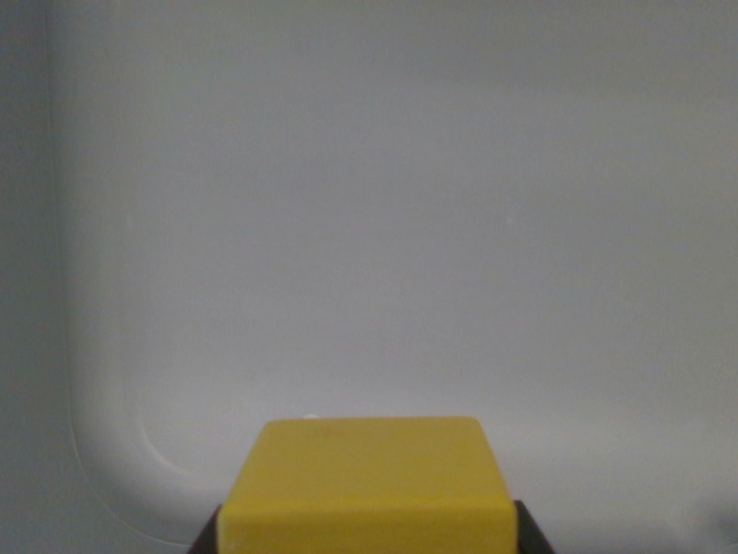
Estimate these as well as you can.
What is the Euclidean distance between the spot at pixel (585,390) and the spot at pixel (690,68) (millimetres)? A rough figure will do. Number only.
207
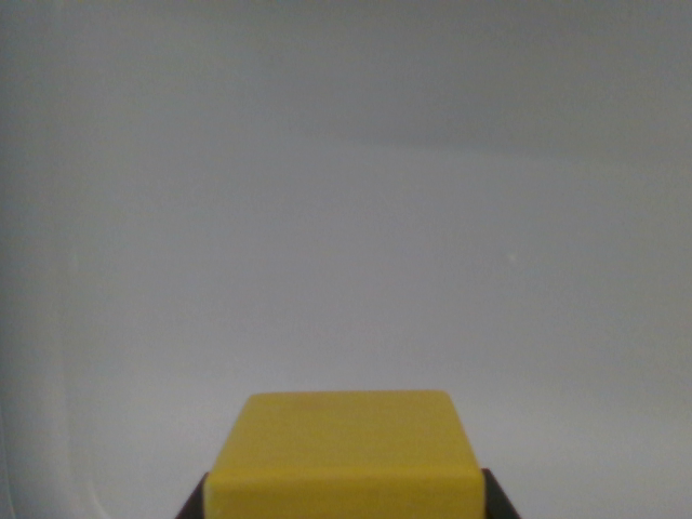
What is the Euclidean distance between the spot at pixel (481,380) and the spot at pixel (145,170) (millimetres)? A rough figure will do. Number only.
218
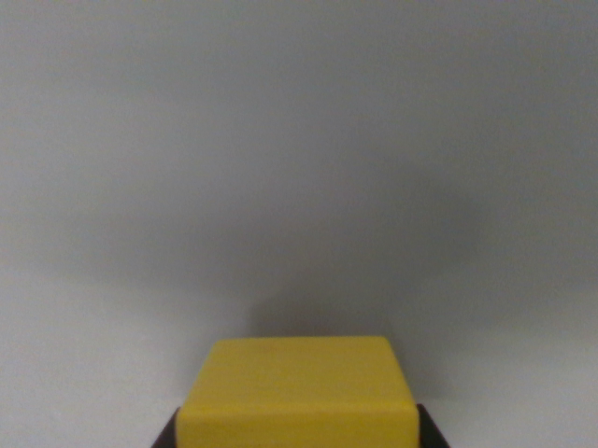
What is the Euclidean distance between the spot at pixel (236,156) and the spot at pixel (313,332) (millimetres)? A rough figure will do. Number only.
53
